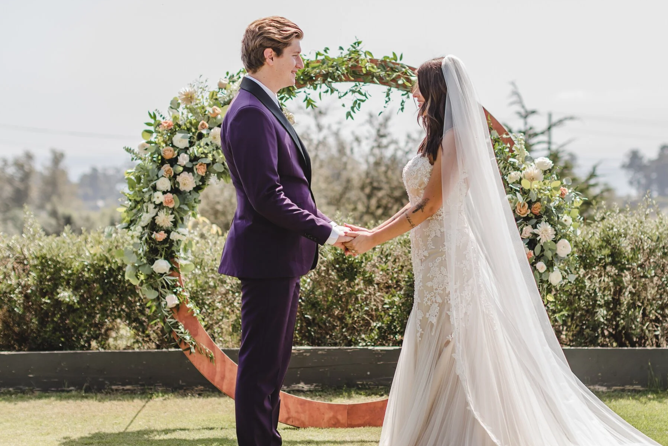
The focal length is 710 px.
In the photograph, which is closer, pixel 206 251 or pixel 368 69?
pixel 368 69

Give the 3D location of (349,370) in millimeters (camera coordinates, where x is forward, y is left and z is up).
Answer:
(6398, -137, -1321)

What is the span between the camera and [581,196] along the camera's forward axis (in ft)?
18.2

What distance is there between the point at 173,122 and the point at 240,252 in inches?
82.0

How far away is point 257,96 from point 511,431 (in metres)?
2.21

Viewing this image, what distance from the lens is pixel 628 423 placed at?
4920mm

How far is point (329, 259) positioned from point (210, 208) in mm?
16605

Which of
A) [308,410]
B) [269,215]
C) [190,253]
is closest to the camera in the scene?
[269,215]

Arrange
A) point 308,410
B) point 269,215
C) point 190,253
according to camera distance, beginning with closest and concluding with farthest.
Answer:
point 269,215
point 308,410
point 190,253

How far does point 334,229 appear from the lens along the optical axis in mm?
3890

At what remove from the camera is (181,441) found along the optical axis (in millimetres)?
5035

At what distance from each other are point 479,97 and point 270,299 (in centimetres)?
160

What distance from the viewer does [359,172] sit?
2333cm

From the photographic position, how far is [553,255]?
210 inches

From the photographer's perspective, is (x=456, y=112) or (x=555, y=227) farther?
(x=555, y=227)

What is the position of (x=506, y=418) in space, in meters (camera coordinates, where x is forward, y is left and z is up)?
(3.54, -0.86, -0.98)

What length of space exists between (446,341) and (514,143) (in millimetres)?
2106

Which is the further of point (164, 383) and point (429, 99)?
point (164, 383)

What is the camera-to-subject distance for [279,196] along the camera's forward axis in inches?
147

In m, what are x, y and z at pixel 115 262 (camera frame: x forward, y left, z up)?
(6.88, 2.06, -0.37)

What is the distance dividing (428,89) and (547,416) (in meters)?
1.85

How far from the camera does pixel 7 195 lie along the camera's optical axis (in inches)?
2666

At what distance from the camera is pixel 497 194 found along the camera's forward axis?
3.80 meters
